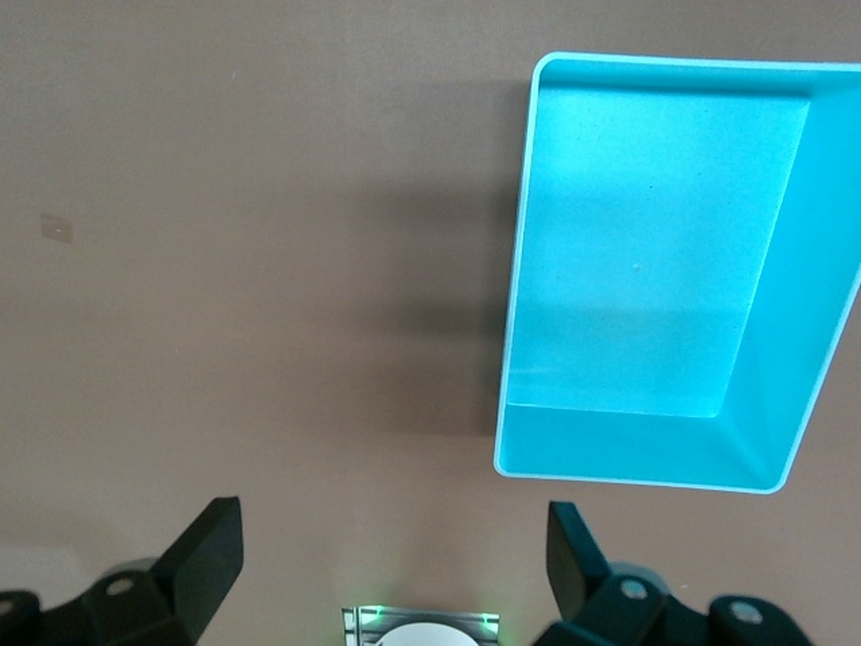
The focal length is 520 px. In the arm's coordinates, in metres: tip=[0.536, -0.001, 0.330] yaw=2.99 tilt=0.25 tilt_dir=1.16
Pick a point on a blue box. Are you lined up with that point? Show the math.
Blue box: at (686, 275)
Where the gripper would land: (442, 261)
Offset right in the image ≈ 0.222 m
Offset up in the image ≈ -0.011 m
Image right, in the arm's axes = (cos(yaw), sin(yaw)) = (cos(2.99), sin(2.99)) = (-0.989, 0.151)
Image up, in the arm's axes = (-sin(yaw), cos(yaw)) = (-0.151, -0.989)
Move = offset right × image right + offset up × image up = 0.222 × (-0.989, 0.151) + (-0.011) × (-0.151, -0.989) = (-0.218, 0.044) m
Goal = tip + move = (0.536, -0.001) + (-0.218, 0.044) = (0.318, 0.043) m
Length of the move = √((-0.218)² + 0.044²) = 0.222 m
Lined up (within 0.02 m)? 0.222 ≥ 0.02, so no
